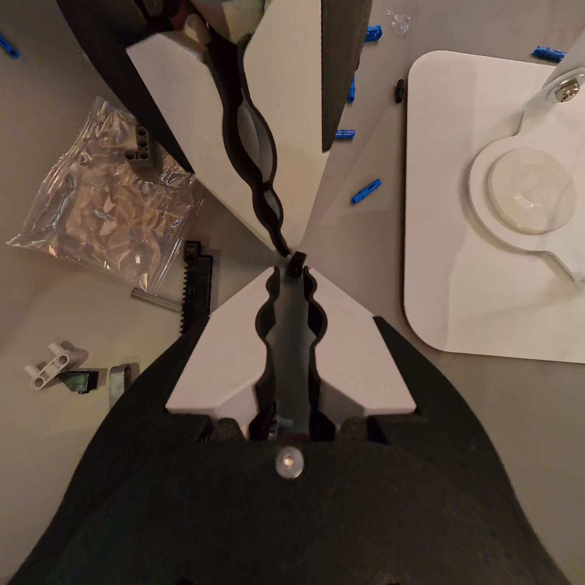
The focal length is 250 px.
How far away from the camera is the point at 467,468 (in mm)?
52

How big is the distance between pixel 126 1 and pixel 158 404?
0.371ft

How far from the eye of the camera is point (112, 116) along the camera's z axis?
6.58 inches

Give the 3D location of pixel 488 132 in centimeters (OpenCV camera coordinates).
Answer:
(14.6, -11.9, 18.2)

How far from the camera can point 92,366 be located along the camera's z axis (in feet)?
0.473

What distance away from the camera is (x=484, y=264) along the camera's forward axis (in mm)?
167

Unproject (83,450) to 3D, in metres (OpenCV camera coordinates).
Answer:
(-0.117, 0.088, 0.138)

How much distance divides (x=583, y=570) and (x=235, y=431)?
242 mm

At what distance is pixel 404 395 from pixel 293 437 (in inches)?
4.06

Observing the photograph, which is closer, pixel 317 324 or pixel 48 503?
pixel 317 324

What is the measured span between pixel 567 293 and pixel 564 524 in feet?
0.464

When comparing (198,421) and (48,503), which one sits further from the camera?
(48,503)

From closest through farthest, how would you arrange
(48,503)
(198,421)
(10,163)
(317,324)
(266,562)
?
(266,562) < (198,421) < (317,324) < (48,503) < (10,163)

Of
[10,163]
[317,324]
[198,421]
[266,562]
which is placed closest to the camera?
[266,562]

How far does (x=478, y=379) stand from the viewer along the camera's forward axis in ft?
0.519

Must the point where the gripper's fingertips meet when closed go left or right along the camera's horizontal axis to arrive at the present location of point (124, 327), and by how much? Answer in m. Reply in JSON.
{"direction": "left", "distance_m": 0.103}

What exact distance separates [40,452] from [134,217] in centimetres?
14.4

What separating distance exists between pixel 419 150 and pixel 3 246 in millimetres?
280

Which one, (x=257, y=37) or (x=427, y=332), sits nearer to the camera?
(x=257, y=37)

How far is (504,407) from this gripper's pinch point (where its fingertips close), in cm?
16.1

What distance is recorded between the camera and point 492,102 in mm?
186

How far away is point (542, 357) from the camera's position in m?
0.159

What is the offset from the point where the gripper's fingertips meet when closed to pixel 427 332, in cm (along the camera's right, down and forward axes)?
(8.6, 4.0, 0.5)

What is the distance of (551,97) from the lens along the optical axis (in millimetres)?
173

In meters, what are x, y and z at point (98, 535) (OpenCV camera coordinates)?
(-0.032, 0.040, 0.040)

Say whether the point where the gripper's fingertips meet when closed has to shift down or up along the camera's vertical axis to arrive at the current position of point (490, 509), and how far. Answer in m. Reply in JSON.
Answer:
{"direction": "down", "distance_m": 0.056}

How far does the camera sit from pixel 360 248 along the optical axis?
167mm
